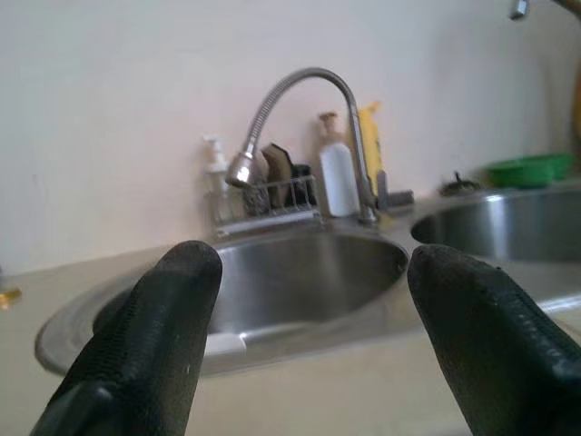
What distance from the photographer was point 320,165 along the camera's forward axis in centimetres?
70.4

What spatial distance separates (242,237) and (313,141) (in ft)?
0.76

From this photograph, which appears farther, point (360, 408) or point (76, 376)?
point (360, 408)

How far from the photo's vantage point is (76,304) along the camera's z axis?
0.45 m

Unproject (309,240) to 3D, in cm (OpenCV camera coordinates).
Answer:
(2.5, 3.8, 60.8)

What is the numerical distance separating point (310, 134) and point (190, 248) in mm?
637

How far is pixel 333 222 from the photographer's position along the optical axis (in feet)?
2.14

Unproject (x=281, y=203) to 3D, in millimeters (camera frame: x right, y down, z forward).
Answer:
(-21, -25, 659)

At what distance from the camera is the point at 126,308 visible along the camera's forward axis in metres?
0.07

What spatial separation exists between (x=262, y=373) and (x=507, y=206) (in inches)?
21.88

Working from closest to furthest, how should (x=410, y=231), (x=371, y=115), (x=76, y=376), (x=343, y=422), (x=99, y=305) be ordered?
(x=76, y=376), (x=343, y=422), (x=99, y=305), (x=410, y=231), (x=371, y=115)

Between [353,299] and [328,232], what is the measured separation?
0.373 feet

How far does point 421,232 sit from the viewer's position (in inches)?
22.43

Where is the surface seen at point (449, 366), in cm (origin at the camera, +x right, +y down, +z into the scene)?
(3.5, 3.4, 8.3)

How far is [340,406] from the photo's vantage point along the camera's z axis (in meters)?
0.22

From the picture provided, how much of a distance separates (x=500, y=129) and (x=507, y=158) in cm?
6.3

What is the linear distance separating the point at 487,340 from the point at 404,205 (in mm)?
650

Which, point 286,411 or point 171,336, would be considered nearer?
point 171,336

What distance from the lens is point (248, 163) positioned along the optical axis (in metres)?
0.48

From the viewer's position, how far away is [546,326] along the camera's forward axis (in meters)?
0.06

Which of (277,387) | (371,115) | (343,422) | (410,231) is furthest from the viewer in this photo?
(371,115)

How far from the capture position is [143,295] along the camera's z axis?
70 millimetres
